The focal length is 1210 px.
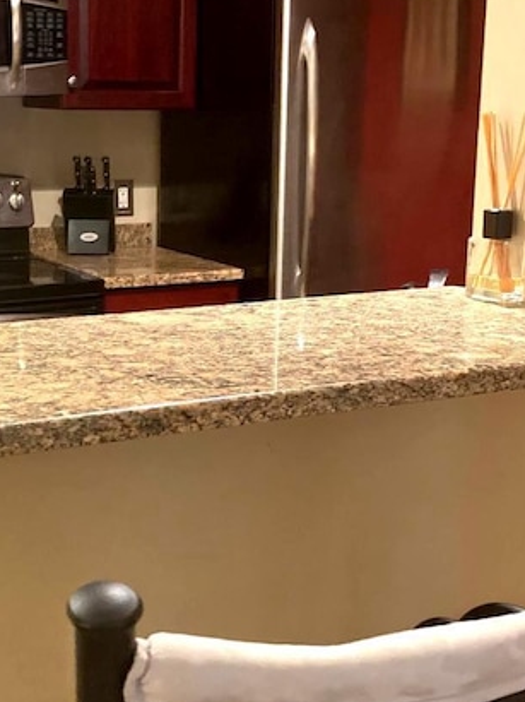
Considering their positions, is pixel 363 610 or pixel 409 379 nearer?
pixel 409 379

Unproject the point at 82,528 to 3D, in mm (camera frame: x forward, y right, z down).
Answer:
(1344, -200, 198)

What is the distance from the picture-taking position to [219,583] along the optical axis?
1.45 m

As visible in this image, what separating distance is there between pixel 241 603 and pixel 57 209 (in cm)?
243

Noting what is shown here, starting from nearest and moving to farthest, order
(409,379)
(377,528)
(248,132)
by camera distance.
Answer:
(409,379), (377,528), (248,132)

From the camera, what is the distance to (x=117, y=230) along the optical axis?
3.79m

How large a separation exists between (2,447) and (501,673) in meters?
0.46

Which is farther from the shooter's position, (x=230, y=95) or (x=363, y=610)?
(x=230, y=95)

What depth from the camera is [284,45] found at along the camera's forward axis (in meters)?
3.16

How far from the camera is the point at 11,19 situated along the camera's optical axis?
10.4 ft

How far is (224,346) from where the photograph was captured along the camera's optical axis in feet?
4.51

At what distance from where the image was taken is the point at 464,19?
11.1ft

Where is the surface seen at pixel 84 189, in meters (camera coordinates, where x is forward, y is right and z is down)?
(3.66, -0.54, -0.49)

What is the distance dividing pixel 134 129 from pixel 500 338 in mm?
2517

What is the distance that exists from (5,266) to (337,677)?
277 cm

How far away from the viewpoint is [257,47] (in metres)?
3.25

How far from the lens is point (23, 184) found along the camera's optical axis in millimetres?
3505

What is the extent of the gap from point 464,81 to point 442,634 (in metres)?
2.83

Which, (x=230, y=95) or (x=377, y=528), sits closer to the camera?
(x=377, y=528)

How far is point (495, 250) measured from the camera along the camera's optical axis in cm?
169

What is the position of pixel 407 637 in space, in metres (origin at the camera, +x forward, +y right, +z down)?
(0.77, 0.09, 0.18)

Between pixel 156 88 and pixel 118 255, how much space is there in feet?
1.69

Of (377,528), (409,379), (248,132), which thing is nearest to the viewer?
(409,379)
